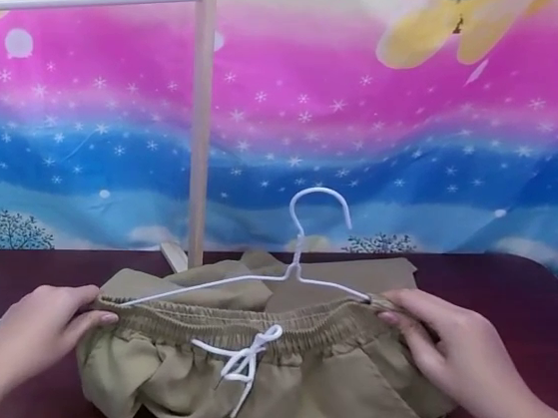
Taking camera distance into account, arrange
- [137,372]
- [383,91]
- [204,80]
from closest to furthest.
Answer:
1. [137,372]
2. [204,80]
3. [383,91]

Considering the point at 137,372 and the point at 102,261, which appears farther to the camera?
the point at 102,261

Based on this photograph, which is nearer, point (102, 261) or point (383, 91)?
point (383, 91)

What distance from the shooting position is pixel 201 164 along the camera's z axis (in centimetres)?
55.9

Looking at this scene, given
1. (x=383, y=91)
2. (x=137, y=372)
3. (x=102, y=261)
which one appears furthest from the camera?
(x=102, y=261)

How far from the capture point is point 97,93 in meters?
0.599

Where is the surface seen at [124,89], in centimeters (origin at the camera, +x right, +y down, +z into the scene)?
(-20.7, -18.1, 60.3)

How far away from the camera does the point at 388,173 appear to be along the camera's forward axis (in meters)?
0.769

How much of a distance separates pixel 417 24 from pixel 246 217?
0.362 metres

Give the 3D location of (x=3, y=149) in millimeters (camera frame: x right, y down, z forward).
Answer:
(-375, -88, 578)

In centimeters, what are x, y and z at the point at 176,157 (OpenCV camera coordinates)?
(-14.4, -8.1, 65.1)

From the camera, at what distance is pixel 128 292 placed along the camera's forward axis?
580 millimetres

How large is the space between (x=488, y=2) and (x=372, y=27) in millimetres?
122

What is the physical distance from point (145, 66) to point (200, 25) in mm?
133

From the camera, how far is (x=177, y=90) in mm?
574

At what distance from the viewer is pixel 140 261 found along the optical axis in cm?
74.9

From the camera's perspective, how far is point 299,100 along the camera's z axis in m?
0.591

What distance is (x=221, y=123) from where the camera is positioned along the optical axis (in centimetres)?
60.1

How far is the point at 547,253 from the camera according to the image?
893mm

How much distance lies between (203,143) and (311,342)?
26.0 centimetres

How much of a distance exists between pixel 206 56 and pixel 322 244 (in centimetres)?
44.3

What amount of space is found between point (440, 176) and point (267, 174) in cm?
28.3
